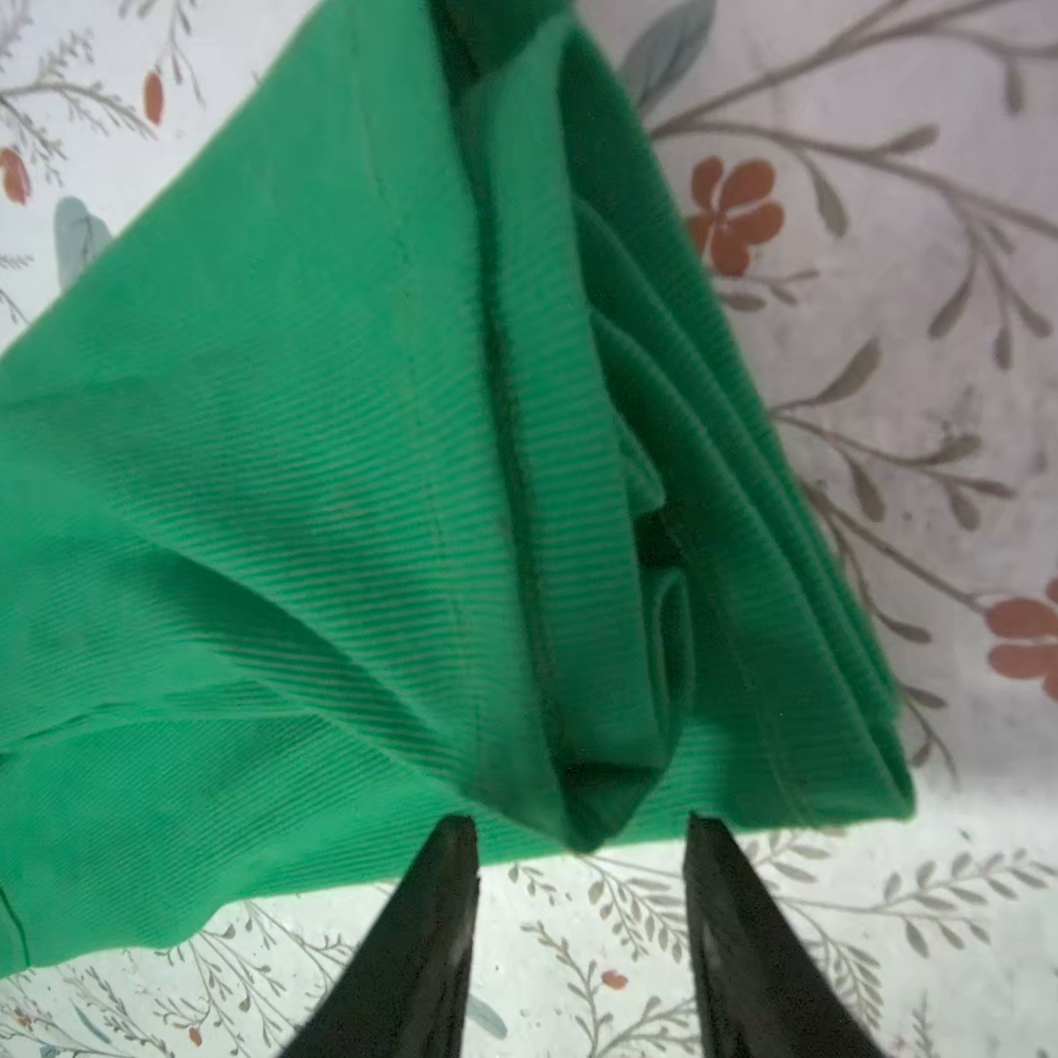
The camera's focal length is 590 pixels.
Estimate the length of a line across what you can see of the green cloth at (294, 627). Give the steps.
True size: about 15.8 cm
Endpoints: (193, 163), (350, 882)
Size in pixels = sqrt((350 - 193)^2 + (882 - 163)^2) = 736 px
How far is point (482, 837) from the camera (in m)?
0.13
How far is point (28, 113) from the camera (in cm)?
13.3
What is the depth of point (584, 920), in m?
0.14
